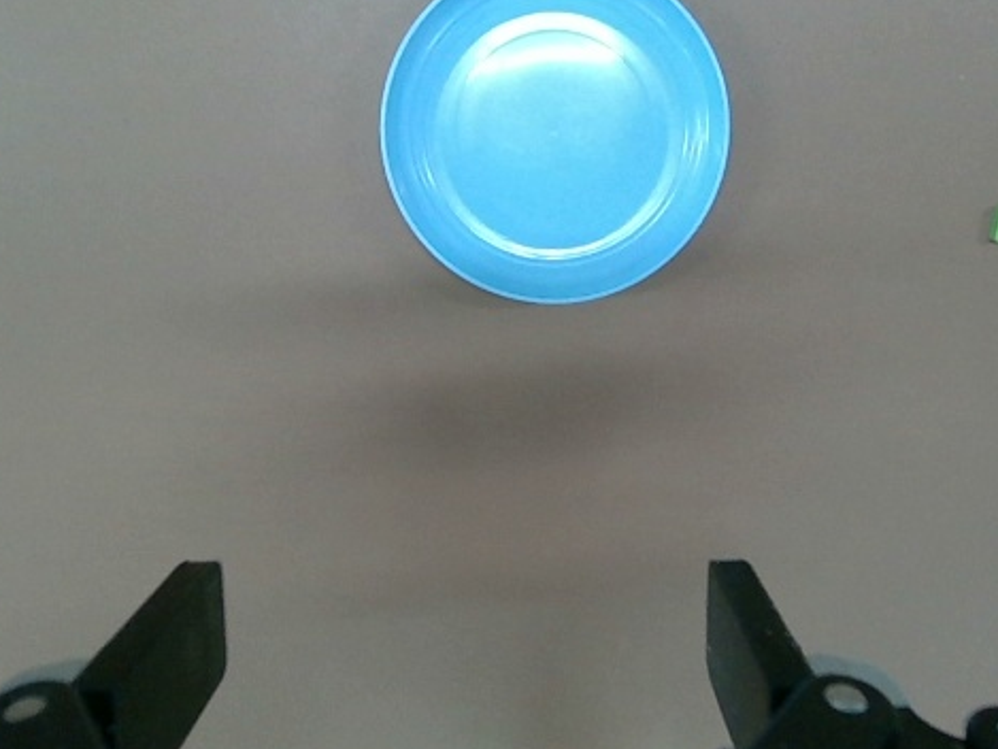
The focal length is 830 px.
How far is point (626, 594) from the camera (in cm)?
55.1
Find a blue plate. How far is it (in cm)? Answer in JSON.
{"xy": [558, 113], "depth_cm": 48.4}
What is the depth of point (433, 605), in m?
0.552
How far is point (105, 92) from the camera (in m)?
0.483
